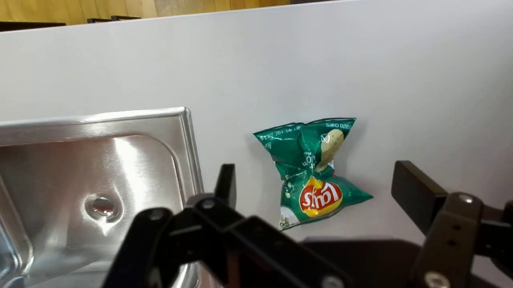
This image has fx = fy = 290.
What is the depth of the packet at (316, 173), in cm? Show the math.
True span: about 12.3 cm
Opposite edges: (303, 123), (329, 217)
Span in the image = sqrt((329 - 303)^2 + (217 - 123)^2) = 98 px
Depth = focal length * true span / span in the image = 290 * 12.3 / 98 = 36.4 cm
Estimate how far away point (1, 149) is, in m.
0.516
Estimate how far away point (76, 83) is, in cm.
38.7
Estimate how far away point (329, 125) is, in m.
0.350
